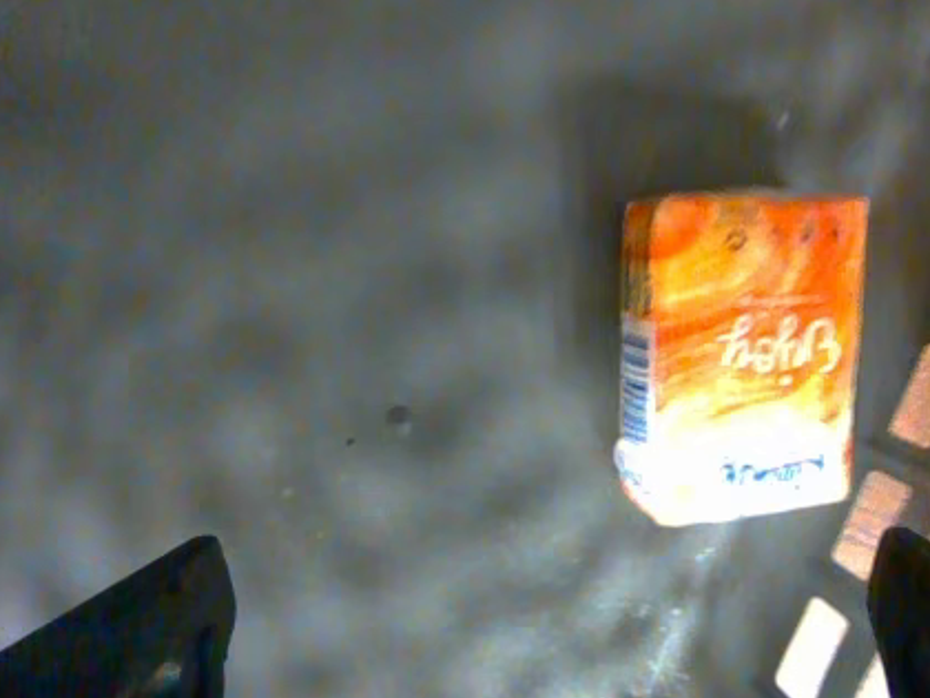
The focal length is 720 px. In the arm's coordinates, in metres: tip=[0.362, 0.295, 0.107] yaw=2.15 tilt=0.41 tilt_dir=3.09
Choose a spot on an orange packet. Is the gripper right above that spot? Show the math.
Orange packet: pixel (742, 262)
Spot straight below the gripper: (467, 409)
Gap right in the picture ≈ 0.058 m
Gap up in the picture ≈ 0.037 m
Picture right, in the arm's axes = (cos(yaw), sin(yaw)) = (cos(2.15), sin(2.15)) = (-0.547, 0.837)
Picture up, in the arm's axes = (-sin(yaw), cos(yaw)) = (-0.837, -0.547)
Move = gap right · picture right + gap up · picture up = 0.058 · (-0.547, 0.837) + 0.037 · (-0.837, -0.547) = (-0.063, 0.028) m
Target = tip + move = (0.362, 0.295) + (-0.063, 0.028) = (0.299, 0.323) m
Length of the move = √((-0.063)² + 0.028²) = 0.069 m
Lined up (within 0.02 m)? 0.069 ≥ 0.02, so no
